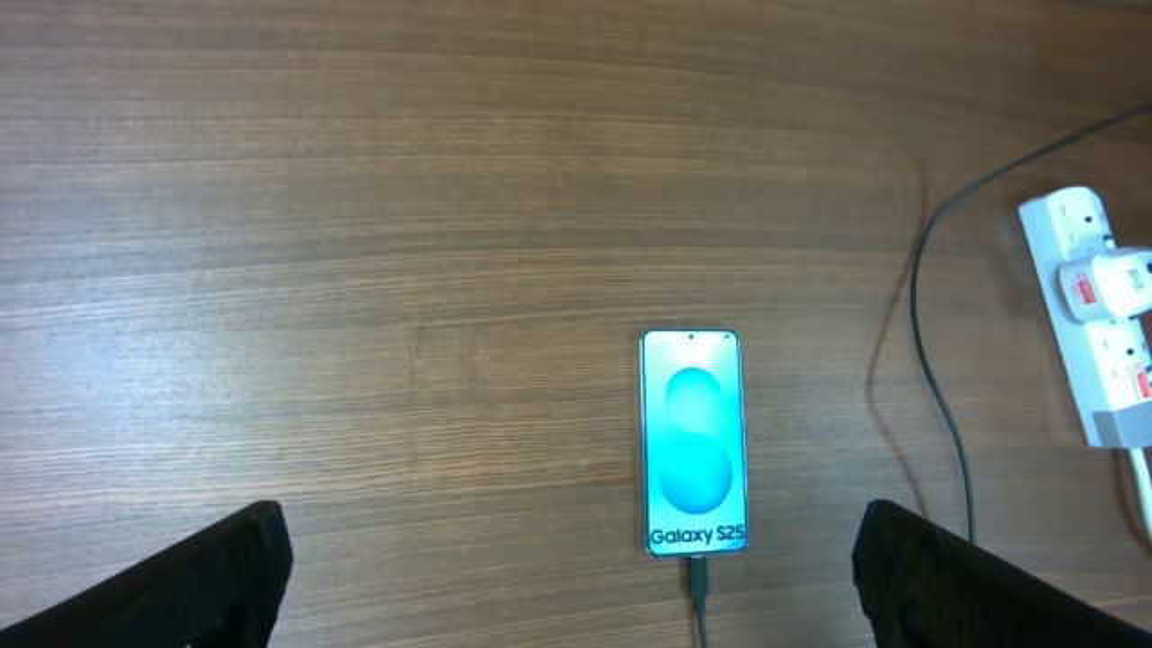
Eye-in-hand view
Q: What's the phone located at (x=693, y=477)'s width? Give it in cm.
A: 6.9 cm or so.
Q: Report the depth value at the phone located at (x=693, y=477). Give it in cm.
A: That's 38.1 cm.
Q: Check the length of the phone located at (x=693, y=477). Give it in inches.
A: I make the phone located at (x=693, y=477) about 5.7 in.
